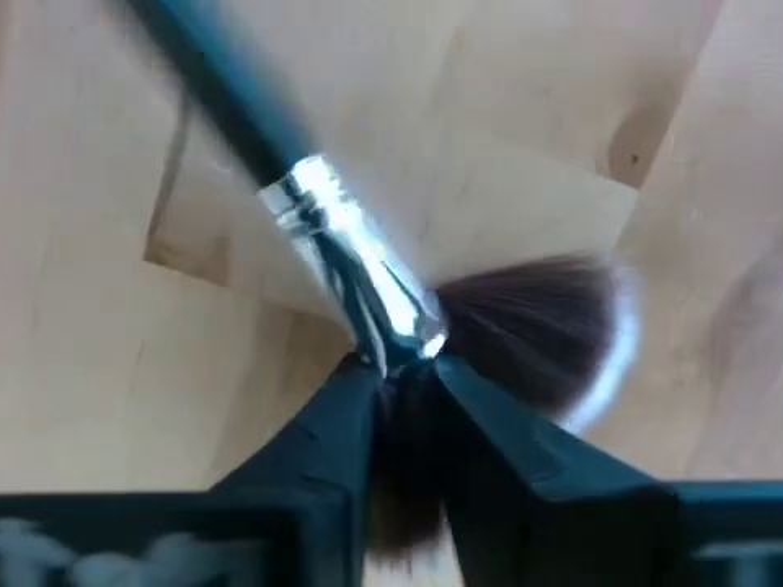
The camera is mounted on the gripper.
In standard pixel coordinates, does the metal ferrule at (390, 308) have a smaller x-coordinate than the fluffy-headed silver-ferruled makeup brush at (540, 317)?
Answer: Yes
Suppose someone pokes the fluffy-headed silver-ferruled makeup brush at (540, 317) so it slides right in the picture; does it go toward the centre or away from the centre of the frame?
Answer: Away from the centre
